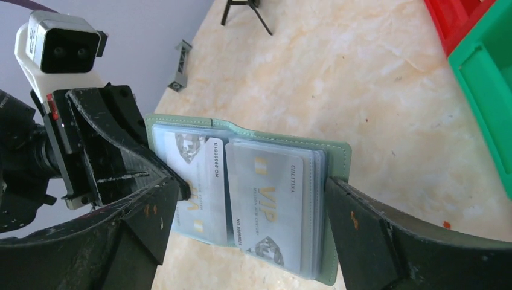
The side of the image the red plastic bin at <456, 14> must move toward to reach the VIP credit card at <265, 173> is the left.
From the camera's view, the hand is located, with respect to the card holder at <338, 150>, on the left.
Relative to the card holder at <338, 150>, the red plastic bin at <456, 14> in camera depth is farther.
